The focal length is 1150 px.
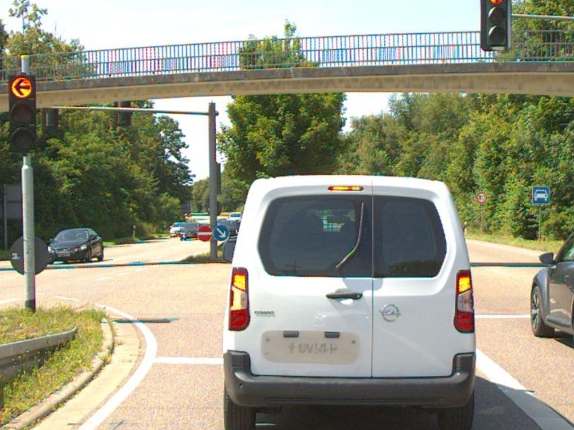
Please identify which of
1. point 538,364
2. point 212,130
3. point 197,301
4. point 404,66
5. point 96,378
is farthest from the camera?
point 212,130

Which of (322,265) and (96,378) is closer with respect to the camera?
(322,265)

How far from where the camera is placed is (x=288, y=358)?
7.67 meters

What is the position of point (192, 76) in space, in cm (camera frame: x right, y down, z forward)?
(-326, -455, 3973)

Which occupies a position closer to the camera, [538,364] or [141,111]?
[538,364]

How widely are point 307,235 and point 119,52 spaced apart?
34.0 metres

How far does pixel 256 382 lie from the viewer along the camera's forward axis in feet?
25.1

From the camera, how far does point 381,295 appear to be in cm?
762

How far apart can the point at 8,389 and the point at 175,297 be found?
45.2ft

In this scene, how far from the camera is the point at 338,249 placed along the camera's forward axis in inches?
305

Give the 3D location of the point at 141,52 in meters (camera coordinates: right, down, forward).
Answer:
(-5.02, -5.36, 40.14)

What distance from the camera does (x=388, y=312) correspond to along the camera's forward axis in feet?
25.0

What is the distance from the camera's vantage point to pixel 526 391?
1027 cm

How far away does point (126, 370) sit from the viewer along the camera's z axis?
459 inches

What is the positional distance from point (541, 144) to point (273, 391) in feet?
174

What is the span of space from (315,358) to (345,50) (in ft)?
112

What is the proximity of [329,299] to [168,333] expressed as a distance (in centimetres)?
817

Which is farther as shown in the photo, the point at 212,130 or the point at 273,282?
the point at 212,130

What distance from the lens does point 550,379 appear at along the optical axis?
11.0 m

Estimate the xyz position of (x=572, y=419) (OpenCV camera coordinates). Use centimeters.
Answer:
(222, 151, 879)

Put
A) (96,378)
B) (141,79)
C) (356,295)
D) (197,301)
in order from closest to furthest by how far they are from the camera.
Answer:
(356,295), (96,378), (197,301), (141,79)

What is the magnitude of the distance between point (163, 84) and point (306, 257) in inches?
1241

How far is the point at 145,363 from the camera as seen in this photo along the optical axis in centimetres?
1217
